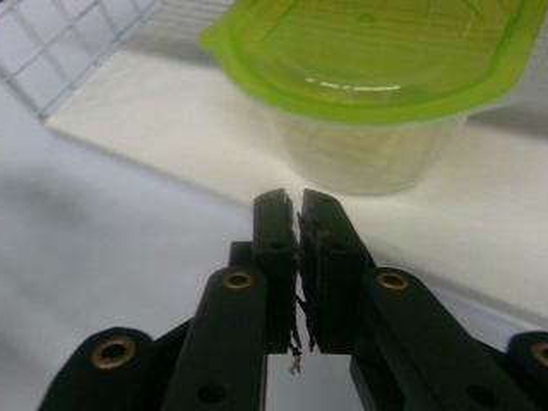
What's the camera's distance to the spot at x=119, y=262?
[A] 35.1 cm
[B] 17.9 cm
[B]
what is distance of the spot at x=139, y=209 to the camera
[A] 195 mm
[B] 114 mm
[A]
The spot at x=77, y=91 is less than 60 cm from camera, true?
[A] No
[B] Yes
[B]
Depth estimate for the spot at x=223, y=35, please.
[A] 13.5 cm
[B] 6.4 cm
[A]
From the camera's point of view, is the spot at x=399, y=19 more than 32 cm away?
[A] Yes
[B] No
[B]
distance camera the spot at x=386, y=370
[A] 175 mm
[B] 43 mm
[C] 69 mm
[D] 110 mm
[C]
